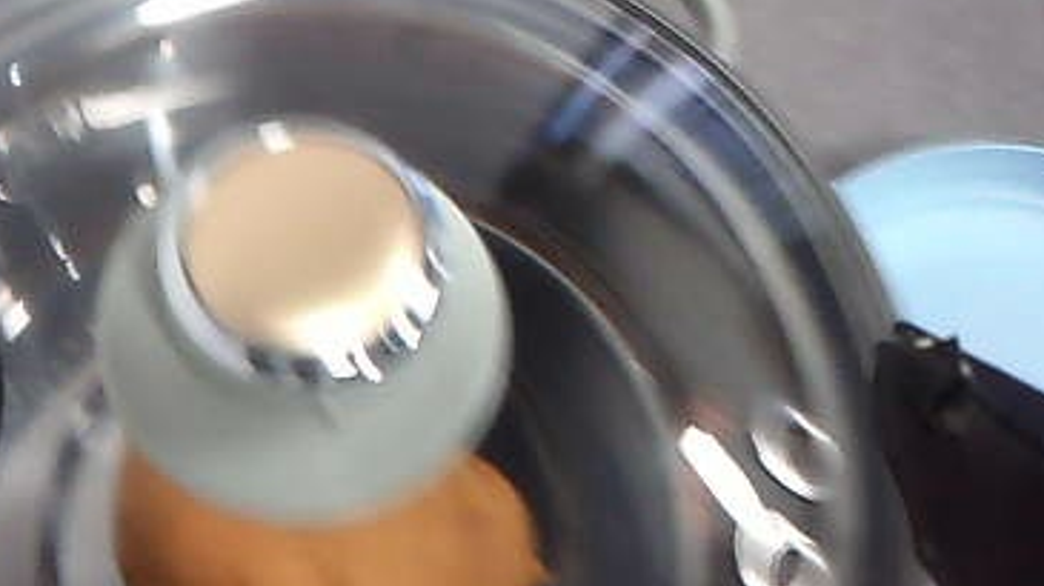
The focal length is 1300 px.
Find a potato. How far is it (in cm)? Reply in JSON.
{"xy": [333, 575], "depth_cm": 26.8}
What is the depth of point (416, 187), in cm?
22.0
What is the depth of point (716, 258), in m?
0.299
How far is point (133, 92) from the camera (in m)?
0.310
